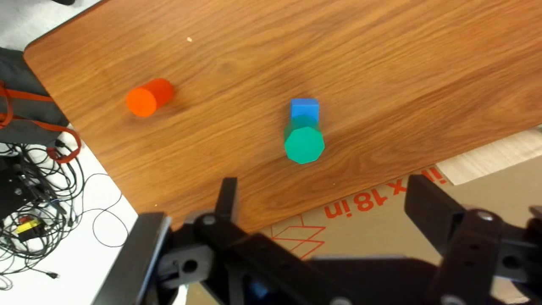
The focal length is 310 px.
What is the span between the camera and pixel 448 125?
14.93 inches

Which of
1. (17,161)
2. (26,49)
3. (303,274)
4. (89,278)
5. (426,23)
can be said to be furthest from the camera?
(89,278)

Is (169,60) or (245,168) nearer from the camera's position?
(169,60)

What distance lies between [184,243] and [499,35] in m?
0.397

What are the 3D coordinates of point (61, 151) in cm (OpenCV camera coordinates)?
(-83.0, -0.6, 123.6)

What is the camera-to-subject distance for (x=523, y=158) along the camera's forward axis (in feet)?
1.228

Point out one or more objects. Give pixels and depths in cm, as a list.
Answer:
- blue block [304, 108]: 33.2 cm

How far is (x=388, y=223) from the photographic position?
0.378 m

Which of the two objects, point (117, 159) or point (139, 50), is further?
point (117, 159)

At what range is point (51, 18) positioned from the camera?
104.2 cm

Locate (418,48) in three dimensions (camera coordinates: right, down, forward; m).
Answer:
(0.166, -0.115, 0.346)

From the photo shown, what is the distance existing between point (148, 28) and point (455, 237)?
0.358 meters

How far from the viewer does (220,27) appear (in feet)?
1.132

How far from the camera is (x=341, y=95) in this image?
369 mm

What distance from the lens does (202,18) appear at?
34.2cm

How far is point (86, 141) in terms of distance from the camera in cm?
40.5

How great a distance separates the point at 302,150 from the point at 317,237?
15.7 centimetres

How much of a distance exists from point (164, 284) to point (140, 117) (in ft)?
1.048
